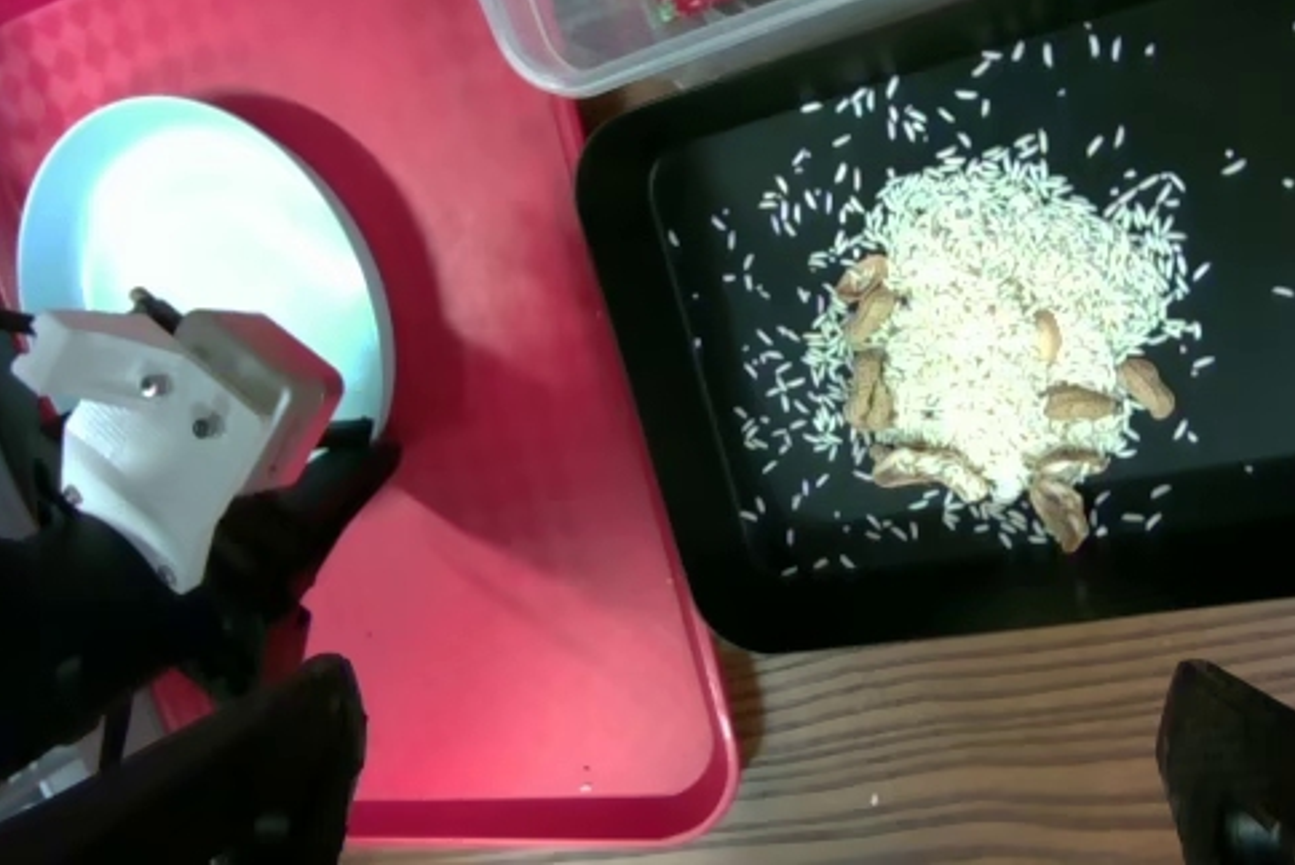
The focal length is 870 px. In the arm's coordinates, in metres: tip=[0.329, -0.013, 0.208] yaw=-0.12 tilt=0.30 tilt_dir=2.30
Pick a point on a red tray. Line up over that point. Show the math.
Red tray: pixel (504, 609)
Spot straight below the gripper: (905, 346)
Gap right in the image ~ -0.165 m
Gap up in the image ~ -0.125 m
Image right, in the arm's axes = (cos(yaw), sin(yaw)) = (cos(-0.12), sin(-0.12)) = (0.993, -0.120)
Image up, in the arm's axes = (-sin(yaw), cos(yaw)) = (0.120, 0.993)
Move = gap right * image right + gap up * image up = -0.165 * (0.993, -0.120) + (-0.125) * (0.120, 0.993) = (-0.179, -0.104) m
New position = tip + move = (0.329, -0.013) + (-0.179, -0.104) = (0.150, -0.117) m
Length of the move = sqrt((-0.179)**2 + (-0.104)**2) = 0.207 m
Lined up to begin with (within 0.02 m)? 0.207 >= 0.02, so no
